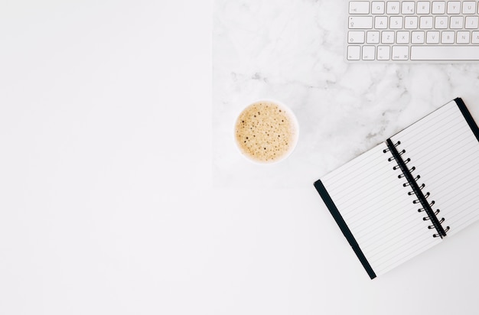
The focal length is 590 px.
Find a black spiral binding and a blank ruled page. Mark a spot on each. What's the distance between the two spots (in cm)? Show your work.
Black spiral binding: at (416, 189), depth ≈ 74.9 cm
Blank ruled page: at (379, 210), depth ≈ 75.2 cm
Gap in the image plane ≈ 5.4 cm
Depth gap = 75.2 - 74.9 = 0.3 cm
Total distance = √(gap in the image plane² + depth gap²) = √(5.4² + 0.3²) = 5.4 cm
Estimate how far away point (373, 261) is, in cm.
75.9
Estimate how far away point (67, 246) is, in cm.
78.4
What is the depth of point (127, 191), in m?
0.77
